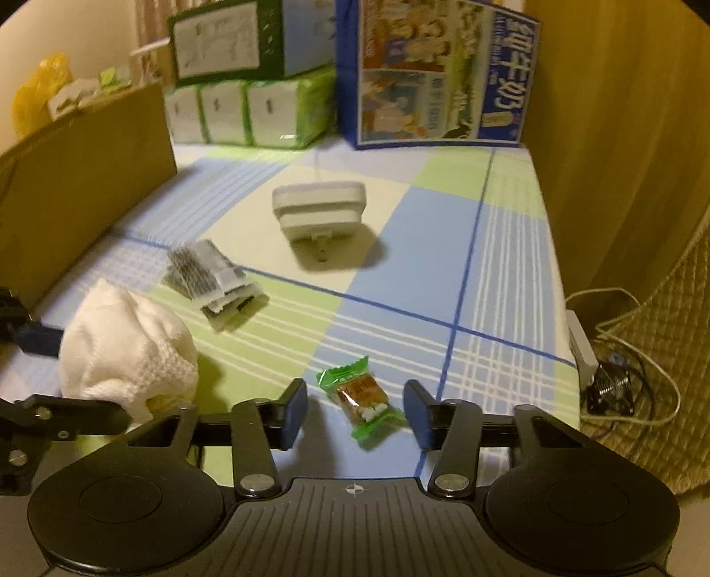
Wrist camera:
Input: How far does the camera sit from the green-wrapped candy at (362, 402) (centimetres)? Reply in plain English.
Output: In camera coordinates, the green-wrapped candy at (362, 402) has a depth of 15.8 cm.
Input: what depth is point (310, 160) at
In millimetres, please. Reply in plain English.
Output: Looking through the camera, point (310, 160) is about 372 mm away.
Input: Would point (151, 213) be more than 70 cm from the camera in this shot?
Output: No
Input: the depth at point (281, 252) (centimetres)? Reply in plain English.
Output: Point (281, 252) appears at a camera distance of 25.5 cm.
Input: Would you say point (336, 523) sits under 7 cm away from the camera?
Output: Yes
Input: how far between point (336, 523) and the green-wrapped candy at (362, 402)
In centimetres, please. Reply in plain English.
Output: The estimated distance from the green-wrapped candy at (362, 402) to point (336, 523) is 11.1 cm.
